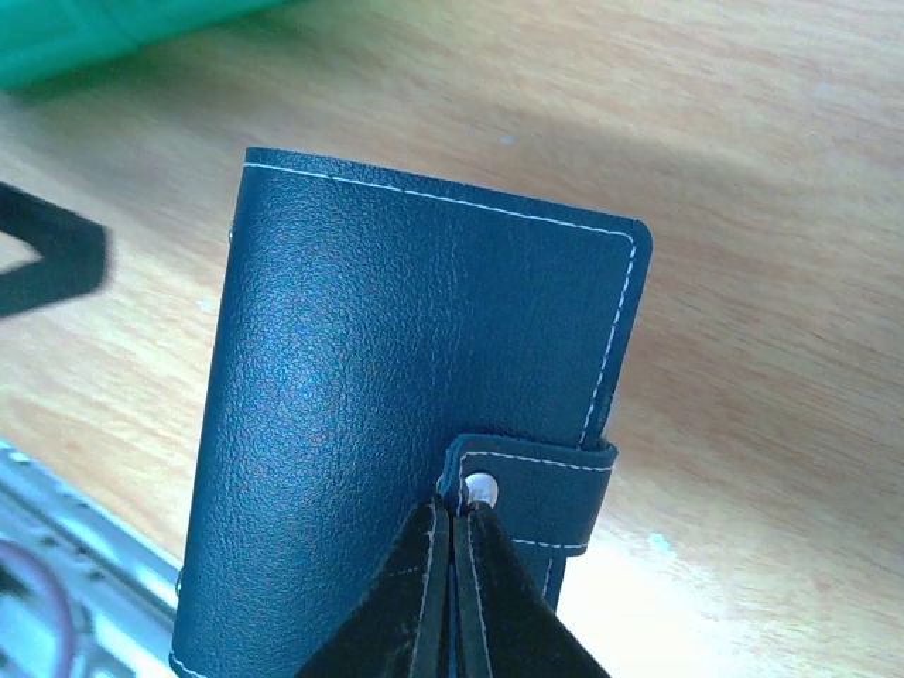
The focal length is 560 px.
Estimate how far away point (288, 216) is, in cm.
9.2
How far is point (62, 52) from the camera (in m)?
0.213
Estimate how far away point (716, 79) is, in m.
0.184
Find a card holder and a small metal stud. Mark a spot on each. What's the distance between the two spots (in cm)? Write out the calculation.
Card holder: at (410, 408), depth ≈ 9.6 cm
Small metal stud: at (479, 490), depth ≈ 9.5 cm
Gap across the image ≈ 1.8 cm
Depth gap = 9.6 − 9.5 = 0.1 cm
Distance = √(gap across the image² + depth gap²) = √(1.8² + 0.1²) = 1.8 cm
